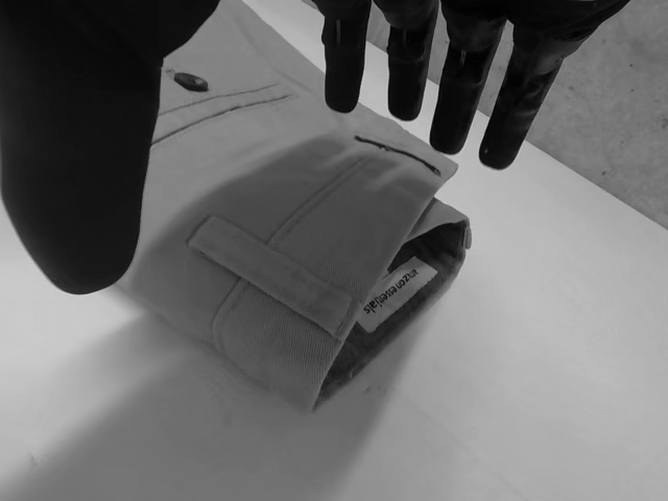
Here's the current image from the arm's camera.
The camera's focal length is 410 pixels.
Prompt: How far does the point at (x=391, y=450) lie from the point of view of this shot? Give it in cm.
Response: 15.6 centimetres

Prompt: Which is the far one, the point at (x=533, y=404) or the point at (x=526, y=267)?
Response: the point at (x=526, y=267)

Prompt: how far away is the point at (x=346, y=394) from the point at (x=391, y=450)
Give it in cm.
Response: 2.7 centimetres

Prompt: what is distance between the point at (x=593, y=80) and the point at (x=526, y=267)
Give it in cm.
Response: 39.3 centimetres

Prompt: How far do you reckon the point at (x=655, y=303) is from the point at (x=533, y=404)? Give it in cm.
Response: 22.7 centimetres

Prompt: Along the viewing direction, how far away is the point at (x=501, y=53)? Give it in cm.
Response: 57.3 centimetres

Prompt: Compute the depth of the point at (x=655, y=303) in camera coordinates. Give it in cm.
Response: 34.4 centimetres

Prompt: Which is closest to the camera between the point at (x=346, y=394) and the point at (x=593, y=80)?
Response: the point at (x=346, y=394)

